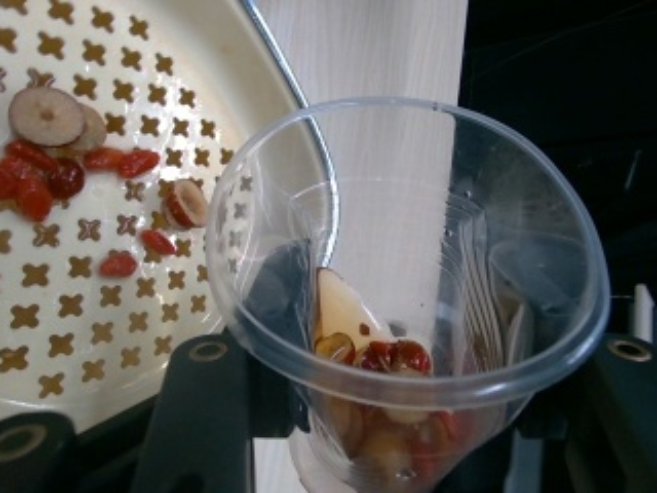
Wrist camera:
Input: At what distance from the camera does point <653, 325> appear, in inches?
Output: I'd estimate 58.4 in.
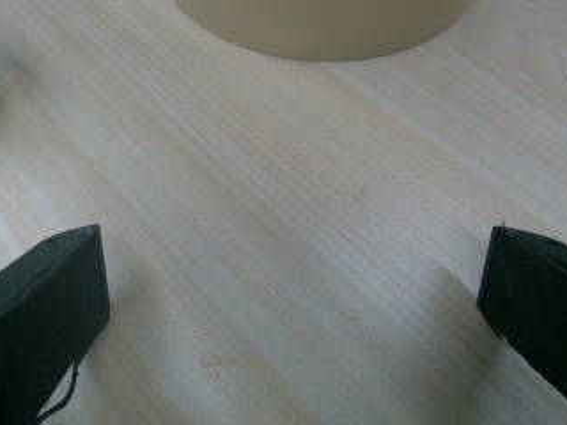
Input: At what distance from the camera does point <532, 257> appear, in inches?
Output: I'd estimate 2.9 in.
